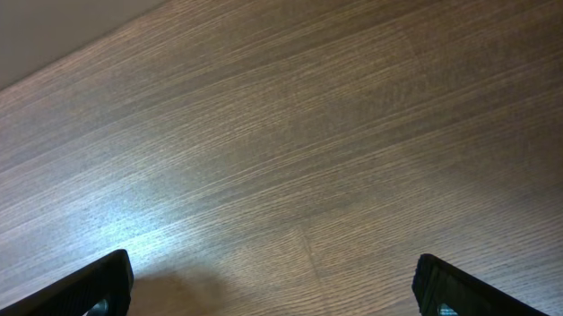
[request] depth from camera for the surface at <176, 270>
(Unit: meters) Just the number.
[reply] 0.30
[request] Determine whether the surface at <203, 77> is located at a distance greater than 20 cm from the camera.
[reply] Yes.
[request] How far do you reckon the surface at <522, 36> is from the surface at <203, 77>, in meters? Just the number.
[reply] 0.32
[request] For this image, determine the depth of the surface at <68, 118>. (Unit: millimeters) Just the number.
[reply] 337
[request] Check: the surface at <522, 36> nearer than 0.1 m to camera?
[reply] No.
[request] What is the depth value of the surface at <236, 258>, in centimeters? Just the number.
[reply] 30
